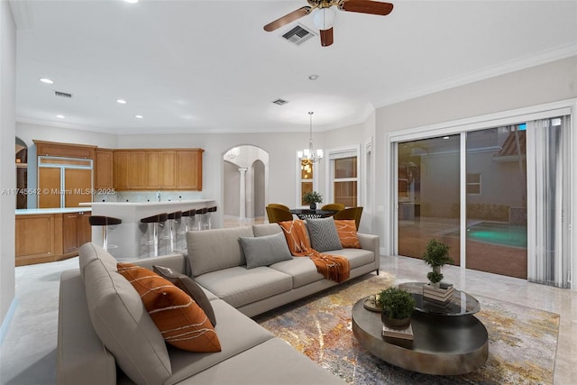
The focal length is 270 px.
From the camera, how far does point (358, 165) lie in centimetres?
663

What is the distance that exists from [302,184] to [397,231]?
120 inches

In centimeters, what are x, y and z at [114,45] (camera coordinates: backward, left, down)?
(-327, 208, -176)

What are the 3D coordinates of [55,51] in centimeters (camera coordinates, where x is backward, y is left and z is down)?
(-343, 292, -176)

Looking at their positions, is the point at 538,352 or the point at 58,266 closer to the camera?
the point at 538,352

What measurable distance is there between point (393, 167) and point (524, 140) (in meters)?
1.91

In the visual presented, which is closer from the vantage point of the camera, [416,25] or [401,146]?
[416,25]

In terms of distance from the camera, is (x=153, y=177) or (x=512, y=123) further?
(x=153, y=177)

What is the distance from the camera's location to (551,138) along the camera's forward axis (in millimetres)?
3539

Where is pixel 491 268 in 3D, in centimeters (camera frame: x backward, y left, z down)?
(-409, -305, 113)

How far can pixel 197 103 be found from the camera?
5.43 metres

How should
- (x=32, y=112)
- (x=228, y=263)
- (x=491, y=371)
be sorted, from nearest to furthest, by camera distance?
(x=491, y=371) < (x=228, y=263) < (x=32, y=112)

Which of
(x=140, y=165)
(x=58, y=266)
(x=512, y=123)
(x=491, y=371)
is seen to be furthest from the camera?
(x=140, y=165)

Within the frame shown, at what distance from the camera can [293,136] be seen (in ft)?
24.5

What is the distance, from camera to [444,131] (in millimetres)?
4383

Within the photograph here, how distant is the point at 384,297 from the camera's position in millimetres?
1877

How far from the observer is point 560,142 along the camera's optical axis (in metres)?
3.48

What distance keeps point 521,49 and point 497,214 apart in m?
2.19

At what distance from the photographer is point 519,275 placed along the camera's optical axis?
384 centimetres

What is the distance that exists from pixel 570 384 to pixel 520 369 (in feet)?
0.83

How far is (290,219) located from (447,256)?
3.47m

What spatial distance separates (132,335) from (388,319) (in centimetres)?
154

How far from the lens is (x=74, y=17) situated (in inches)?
109
